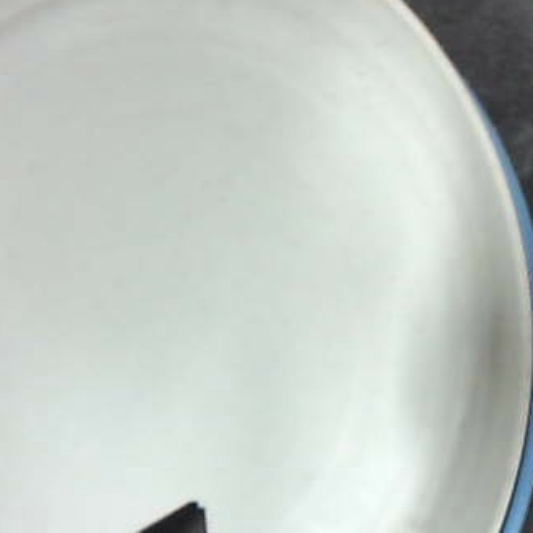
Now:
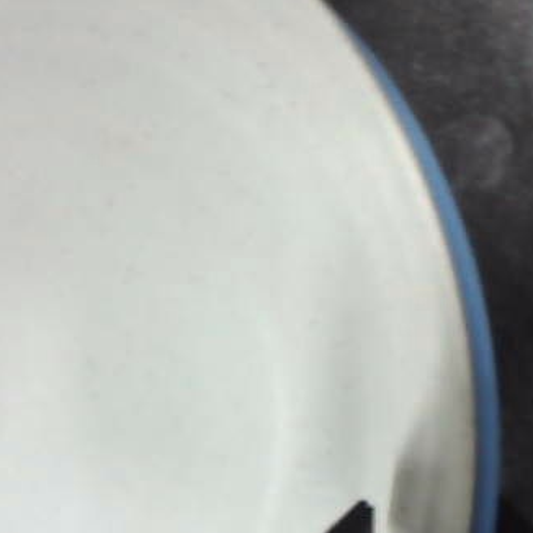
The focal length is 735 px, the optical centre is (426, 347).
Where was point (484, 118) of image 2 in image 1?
[520, 122]
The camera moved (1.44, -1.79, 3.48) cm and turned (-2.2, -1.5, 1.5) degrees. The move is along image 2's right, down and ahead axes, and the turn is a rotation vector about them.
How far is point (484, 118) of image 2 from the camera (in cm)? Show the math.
In image 1: (520, 122)
Lens distortion: small
With the camera's turn undone = (520, 122) rotated by (2.2, 1.5, -1.5) degrees = (535, 87)
Parallax in x = 535 - 484 = 51 px
Pixels from centre = 535 - 426 = 109 px
Depth = (focal length * move right - pixels from centre * move ahead) / parallax = (735 * 1.44 - 109 * 3.48) / 51 = (1058.4 - 379.32) / 51 = 679.08 / 51 = 13.3 cm
